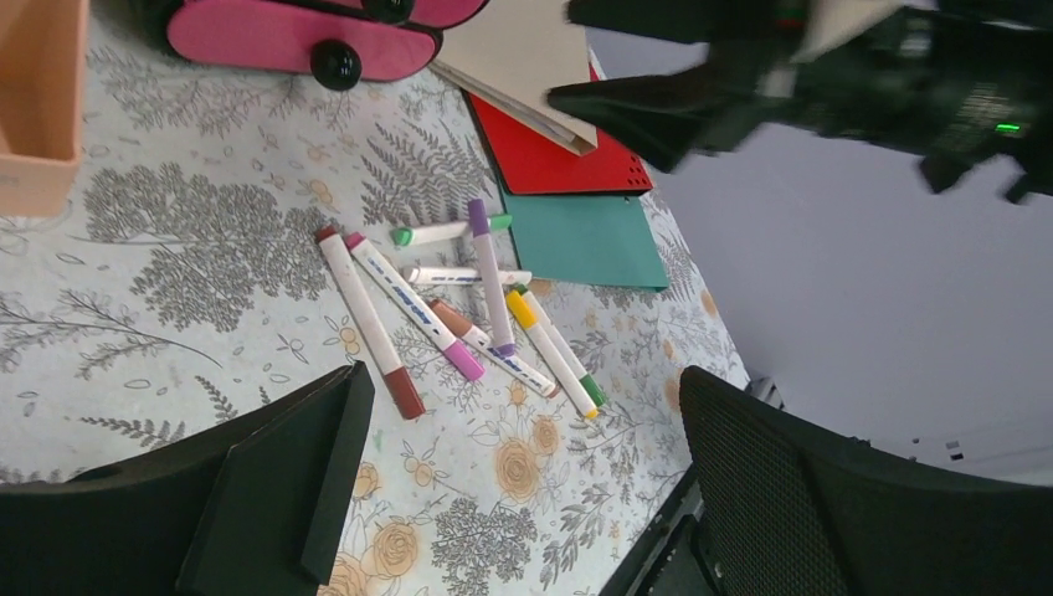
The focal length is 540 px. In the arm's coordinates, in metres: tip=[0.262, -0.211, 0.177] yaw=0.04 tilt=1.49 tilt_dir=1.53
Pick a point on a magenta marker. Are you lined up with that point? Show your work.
Magenta marker: at (366, 255)
Where the gripper would land if lowered straight down: (272, 482)
Error right in the picture ≈ 0.015 m
Error up in the picture ≈ 0.136 m
Picture right, in the arm's axes = (cos(yaw), sin(yaw)) = (cos(0.04), sin(0.04)) = (0.999, 0.040)
Picture up, in the arm's axes = (-sin(yaw), cos(yaw)) = (-0.040, 0.999)
Move = error right × picture right + error up × picture up = 0.015 × (0.999, 0.040) + 0.136 × (-0.040, 0.999) = (0.010, 0.136) m
New position = tip + move = (0.262, -0.211) + (0.010, 0.136) = (0.272, -0.075) m
Length of the move = √(0.010² + 0.136²) = 0.136 m
Lined up (within 0.02 m)? 0.136 ≥ 0.02, so no
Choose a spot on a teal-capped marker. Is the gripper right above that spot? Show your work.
Teal-capped marker: at (582, 375)
Where the gripper would land if lowered straight down: (272, 482)
Error right in the picture ≈ 0.221 m
Error up in the picture ≈ 0.128 m
Picture right, in the arm's axes = (cos(yaw), sin(yaw)) = (cos(0.04), sin(0.04)) = (0.999, 0.040)
Picture up, in the arm's axes = (-sin(yaw), cos(yaw)) = (-0.040, 0.999)
Move = error right × picture right + error up × picture up = 0.221 × (0.999, 0.040) + 0.128 × (-0.040, 0.999) = (0.216, 0.137) m
New position = tip + move = (0.262, -0.211) + (0.216, 0.137) = (0.478, -0.074) m
Length of the move = √(0.216² + 0.137²) = 0.256 m
Lined up (within 0.02 m)? 0.256 ≥ 0.02, so no
